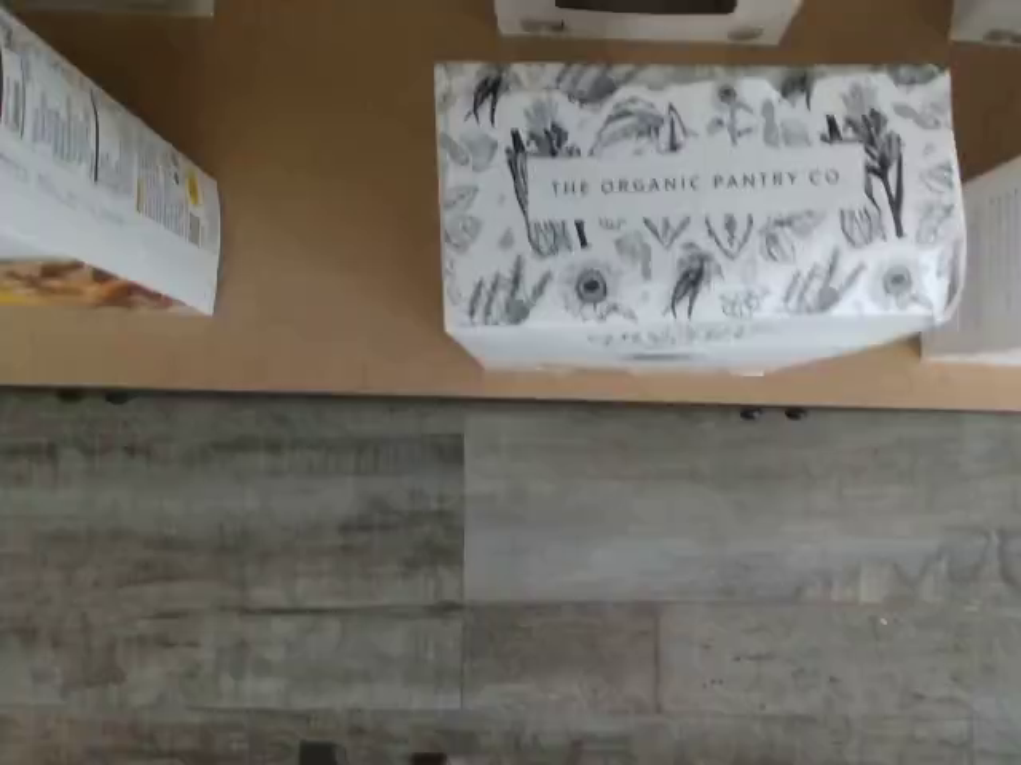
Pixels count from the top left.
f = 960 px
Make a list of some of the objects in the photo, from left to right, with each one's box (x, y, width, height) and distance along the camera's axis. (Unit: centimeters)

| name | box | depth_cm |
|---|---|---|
| white food box | [0, 10, 220, 304] | 29.5 |
| white food box | [436, 64, 529, 309] | 22.2 |

